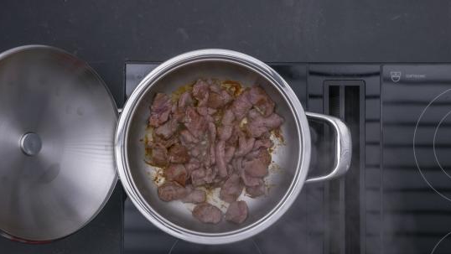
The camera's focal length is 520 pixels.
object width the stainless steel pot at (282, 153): 25.1 centimeters
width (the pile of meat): 19.0 centimeters
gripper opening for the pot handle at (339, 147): 7.6 centimeters
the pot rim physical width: 24.5 centimeters
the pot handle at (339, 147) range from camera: 66.1 centimeters
